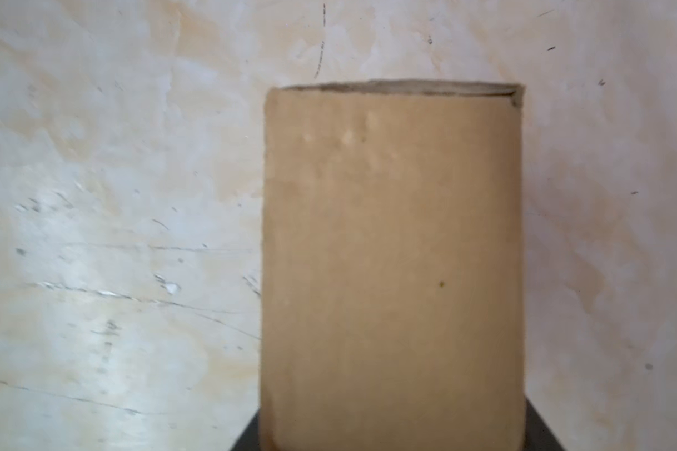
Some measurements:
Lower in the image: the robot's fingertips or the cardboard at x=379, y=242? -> the robot's fingertips
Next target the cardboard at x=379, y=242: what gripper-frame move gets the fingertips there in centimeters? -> left: 0.1, up: 4.6, back: 0.2
